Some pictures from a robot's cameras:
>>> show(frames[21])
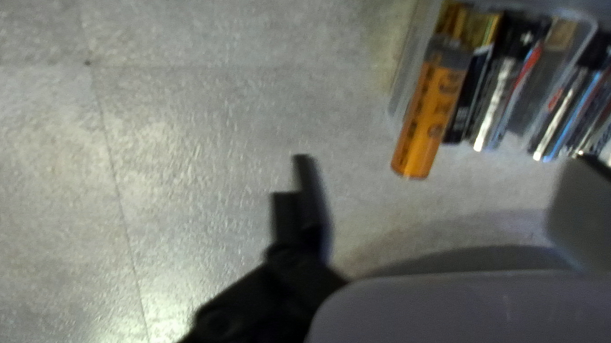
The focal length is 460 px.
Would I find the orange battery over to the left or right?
right
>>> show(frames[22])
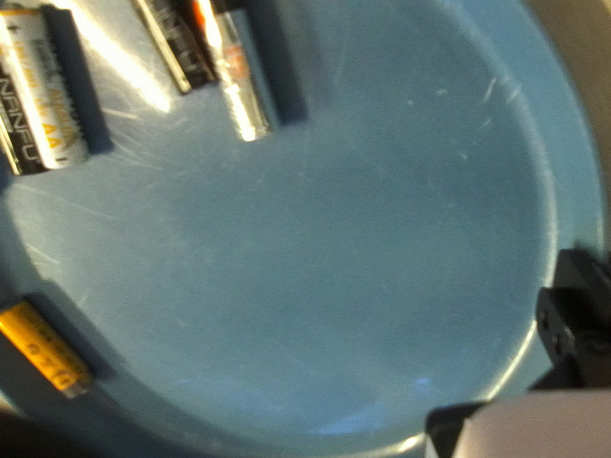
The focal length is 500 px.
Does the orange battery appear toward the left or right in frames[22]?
left
